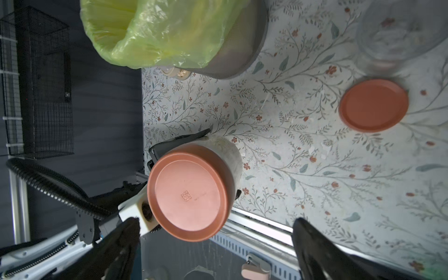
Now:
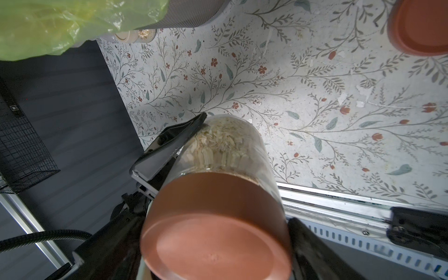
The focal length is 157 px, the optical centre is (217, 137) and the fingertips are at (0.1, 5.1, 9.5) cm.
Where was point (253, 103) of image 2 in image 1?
[248, 141]
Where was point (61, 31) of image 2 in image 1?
[151, 58]
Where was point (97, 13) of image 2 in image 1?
[173, 55]
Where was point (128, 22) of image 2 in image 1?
[186, 63]
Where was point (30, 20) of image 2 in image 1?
[143, 50]
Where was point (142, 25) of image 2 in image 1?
[192, 67]
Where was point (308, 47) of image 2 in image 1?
[291, 110]
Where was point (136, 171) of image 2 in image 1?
[153, 150]
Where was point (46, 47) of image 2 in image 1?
[139, 63]
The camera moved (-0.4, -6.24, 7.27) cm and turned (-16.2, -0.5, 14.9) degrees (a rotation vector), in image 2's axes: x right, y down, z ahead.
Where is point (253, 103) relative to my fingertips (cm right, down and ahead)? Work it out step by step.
Same point in image 1: (248, 141)
Lens distortion: small, but non-square pixels can throw off triangulation
Depth by eye ≈ 32.3 cm
Right of the camera ≈ 7.5 cm
Down from the camera ≈ -6.5 cm
Offset = (right, down, depth) - fingertips = (7.5, -6.5, 32.3) - (0.1, 5.1, 9.5) = (7.4, -11.6, 22.8) cm
Would closing now pinch that exact spot? no
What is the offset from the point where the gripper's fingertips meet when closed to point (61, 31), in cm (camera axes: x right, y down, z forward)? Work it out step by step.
Same point in image 1: (151, 58)
Lens distortion: small, but non-square pixels can throw off triangulation
Depth by eye ≈ 12.6 cm
Right of the camera ≈ -12.6 cm
Down from the camera ≈ -7.9 cm
Offset = (right, down, depth) - fingertips = (-12.6, -7.9, 12.6) - (0.1, 5.1, 9.5) = (-12.7, -13.0, 3.1) cm
Would closing now pinch that exact spot? no
